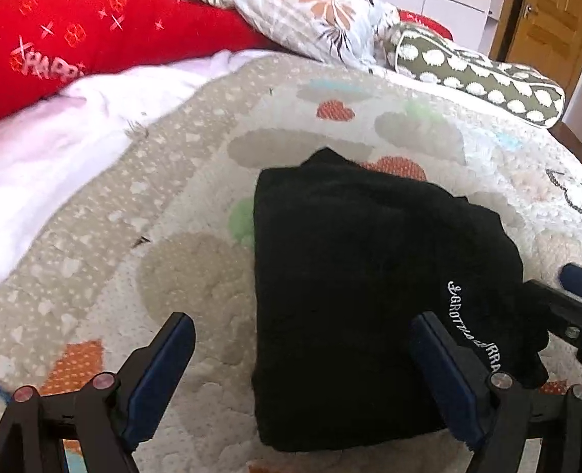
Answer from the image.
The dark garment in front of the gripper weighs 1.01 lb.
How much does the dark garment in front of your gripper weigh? It weighs 1.01 lb.
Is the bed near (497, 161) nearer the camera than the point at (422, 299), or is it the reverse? the point at (422, 299)
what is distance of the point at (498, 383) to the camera 6.7cm
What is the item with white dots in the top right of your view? A polka-dot pillow
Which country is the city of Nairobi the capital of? Kenya
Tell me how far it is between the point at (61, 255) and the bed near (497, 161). 49.2cm
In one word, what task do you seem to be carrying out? Folding
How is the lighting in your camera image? The scene is brightly lit, with the pale areas near the top looking somewhat washed out.
